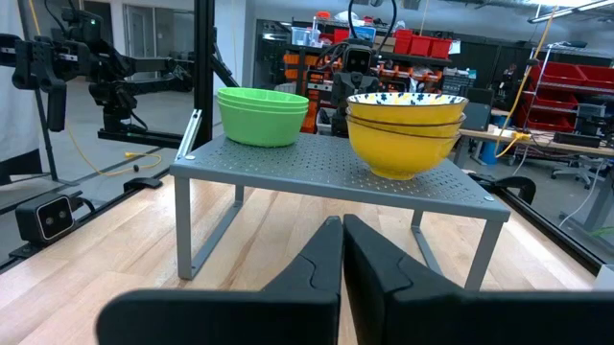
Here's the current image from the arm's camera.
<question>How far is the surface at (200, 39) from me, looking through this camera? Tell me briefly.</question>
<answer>69.6 centimeters.</answer>
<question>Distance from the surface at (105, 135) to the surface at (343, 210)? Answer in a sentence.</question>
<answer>It's about 67.9 centimeters.</answer>
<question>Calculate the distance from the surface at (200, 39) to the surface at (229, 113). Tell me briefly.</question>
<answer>Somewhere around 41.8 centimeters.</answer>
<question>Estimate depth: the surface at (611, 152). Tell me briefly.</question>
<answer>210.7 centimeters.</answer>
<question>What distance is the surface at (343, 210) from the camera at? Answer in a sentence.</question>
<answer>It's 57.6 centimeters away.</answer>
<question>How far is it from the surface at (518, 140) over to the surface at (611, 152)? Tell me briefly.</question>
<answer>About 60.6 centimeters, straight-line.</answer>
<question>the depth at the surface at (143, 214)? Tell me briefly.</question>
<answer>About 47.8 centimeters from the camera.</answer>
